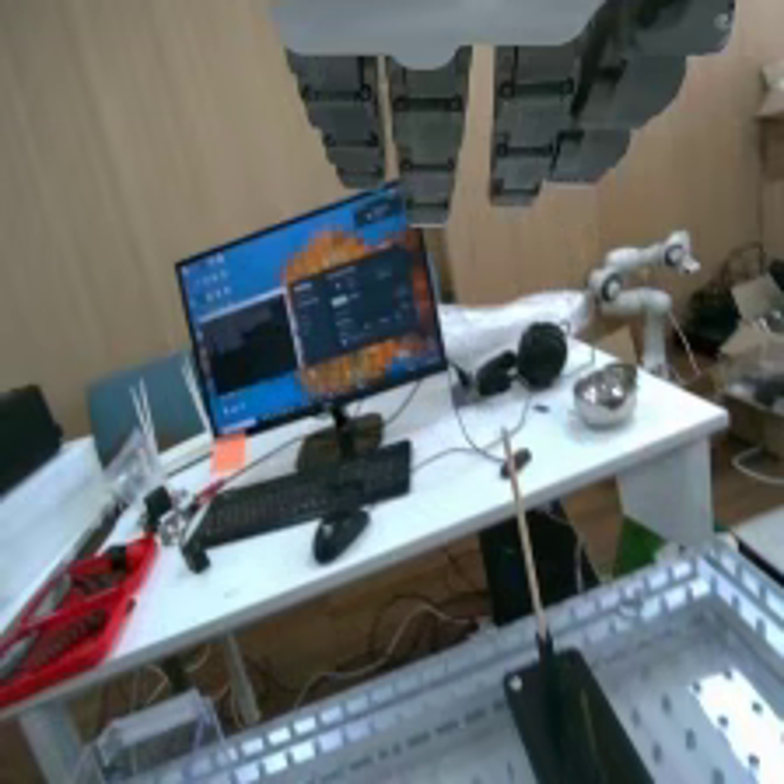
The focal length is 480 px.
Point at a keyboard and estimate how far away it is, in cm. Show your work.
Location: (383, 474)
Edge pixels: (199, 526), (408, 466)
Apparent size = sqrt((408 - 199)**2 + (526 - 466)**2) = 217 px
Real size ~ 43.2 cm
Depth = focal length * real size / apparent size = 480 * 43.2 / 217 = 95.6 cm
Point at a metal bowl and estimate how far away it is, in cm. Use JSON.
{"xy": [607, 397], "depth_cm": 83.7}
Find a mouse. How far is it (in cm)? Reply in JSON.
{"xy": [337, 533], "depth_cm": 76.6}
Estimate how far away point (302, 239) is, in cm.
104.9
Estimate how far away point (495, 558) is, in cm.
109.5
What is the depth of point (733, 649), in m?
0.37
